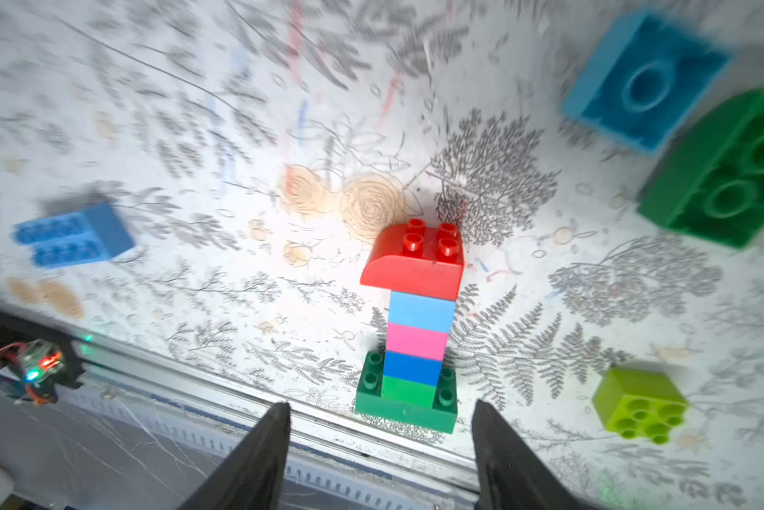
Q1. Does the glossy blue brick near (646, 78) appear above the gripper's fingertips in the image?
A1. yes

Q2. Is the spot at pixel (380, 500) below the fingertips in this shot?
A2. yes

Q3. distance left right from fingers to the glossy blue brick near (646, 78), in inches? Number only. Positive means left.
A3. -3.5

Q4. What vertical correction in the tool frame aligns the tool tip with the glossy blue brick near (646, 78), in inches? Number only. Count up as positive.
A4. 3.7

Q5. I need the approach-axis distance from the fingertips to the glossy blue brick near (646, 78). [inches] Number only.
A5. 1.9

